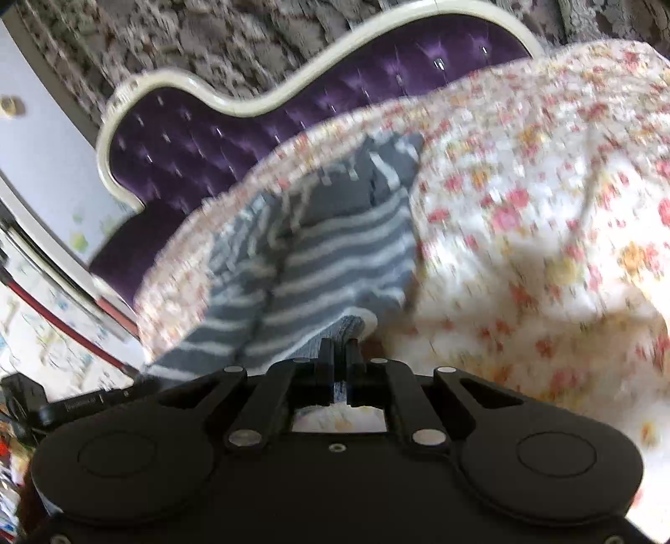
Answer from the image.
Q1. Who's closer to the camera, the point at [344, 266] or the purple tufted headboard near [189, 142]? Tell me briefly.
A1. The point at [344, 266] is nearer.

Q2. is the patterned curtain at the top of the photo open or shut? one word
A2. shut

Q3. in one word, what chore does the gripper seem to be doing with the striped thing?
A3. folding

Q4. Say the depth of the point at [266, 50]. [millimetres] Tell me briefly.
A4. Approximately 620 mm.

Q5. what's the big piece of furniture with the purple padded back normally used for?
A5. sleeping on

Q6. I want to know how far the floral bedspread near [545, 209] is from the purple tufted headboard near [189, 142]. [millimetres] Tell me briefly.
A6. Roughly 940 mm.

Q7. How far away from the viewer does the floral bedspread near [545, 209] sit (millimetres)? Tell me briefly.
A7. Looks like 226 mm.

